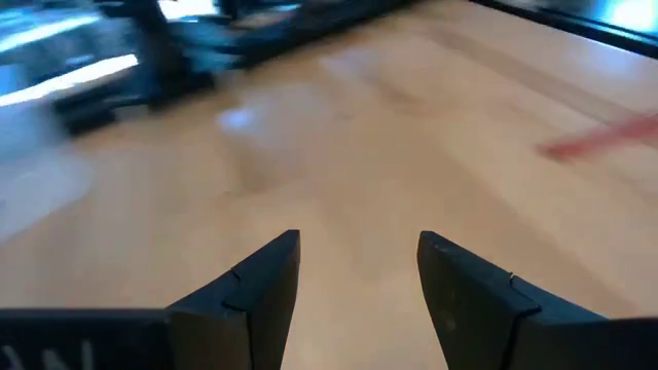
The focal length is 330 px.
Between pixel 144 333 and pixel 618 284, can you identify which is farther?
pixel 618 284

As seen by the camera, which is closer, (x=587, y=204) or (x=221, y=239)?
(x=587, y=204)

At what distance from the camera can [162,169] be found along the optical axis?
0.930 feet

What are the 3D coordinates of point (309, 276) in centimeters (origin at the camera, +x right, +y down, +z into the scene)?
(-1.2, 4.9, 18.3)

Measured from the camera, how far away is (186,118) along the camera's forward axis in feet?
1.107

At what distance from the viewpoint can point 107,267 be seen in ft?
0.709

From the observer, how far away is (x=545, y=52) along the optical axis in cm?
29.3

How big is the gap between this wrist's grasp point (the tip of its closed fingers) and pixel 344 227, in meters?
0.092

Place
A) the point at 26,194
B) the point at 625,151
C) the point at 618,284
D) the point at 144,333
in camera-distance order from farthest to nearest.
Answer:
1. the point at 26,194
2. the point at 625,151
3. the point at 618,284
4. the point at 144,333

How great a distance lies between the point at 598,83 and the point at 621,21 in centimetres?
10.9

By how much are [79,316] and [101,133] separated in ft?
1.289

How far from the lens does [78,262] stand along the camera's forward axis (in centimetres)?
22.5

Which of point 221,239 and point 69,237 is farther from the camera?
point 69,237

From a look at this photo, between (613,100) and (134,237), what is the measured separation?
35.1 centimetres

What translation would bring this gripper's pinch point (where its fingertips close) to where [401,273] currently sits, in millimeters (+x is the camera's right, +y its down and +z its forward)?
(26, 25, 64)

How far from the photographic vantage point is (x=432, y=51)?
33.4cm

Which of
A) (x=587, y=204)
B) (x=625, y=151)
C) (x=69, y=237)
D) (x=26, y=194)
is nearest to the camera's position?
(x=587, y=204)

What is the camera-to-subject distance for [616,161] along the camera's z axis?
196mm

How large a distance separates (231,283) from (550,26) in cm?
40.0

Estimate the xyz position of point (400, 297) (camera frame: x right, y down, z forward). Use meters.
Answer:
(0.034, 0.054, 0.165)

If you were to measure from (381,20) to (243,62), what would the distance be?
183 millimetres

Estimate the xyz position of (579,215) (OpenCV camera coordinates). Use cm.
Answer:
(13.2, 1.4, 17.6)

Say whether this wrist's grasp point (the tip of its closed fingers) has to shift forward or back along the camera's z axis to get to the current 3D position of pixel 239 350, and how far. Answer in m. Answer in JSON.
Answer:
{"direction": "back", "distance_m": 0.056}

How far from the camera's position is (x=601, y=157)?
200mm

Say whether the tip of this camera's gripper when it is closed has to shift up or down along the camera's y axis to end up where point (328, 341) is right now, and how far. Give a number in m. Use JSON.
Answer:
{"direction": "down", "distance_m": 0.053}

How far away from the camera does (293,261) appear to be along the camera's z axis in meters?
0.088

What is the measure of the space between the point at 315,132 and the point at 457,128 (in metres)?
0.111
